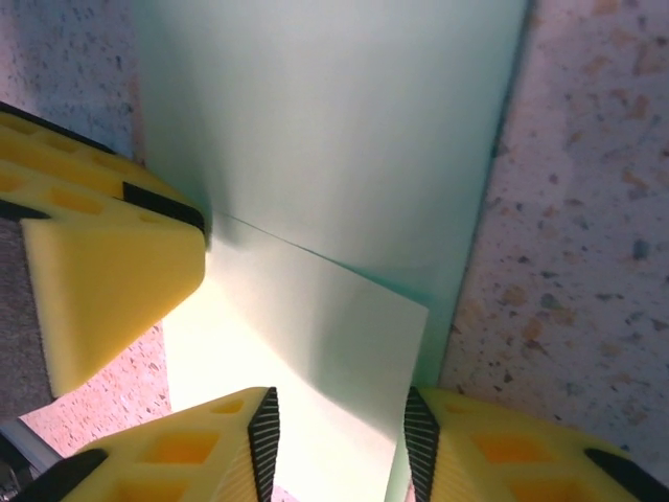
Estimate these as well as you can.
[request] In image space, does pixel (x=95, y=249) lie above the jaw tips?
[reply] yes
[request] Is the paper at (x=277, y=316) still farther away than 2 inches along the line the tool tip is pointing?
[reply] no
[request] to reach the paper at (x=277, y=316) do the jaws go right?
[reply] no
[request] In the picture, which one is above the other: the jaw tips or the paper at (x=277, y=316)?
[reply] the paper at (x=277, y=316)
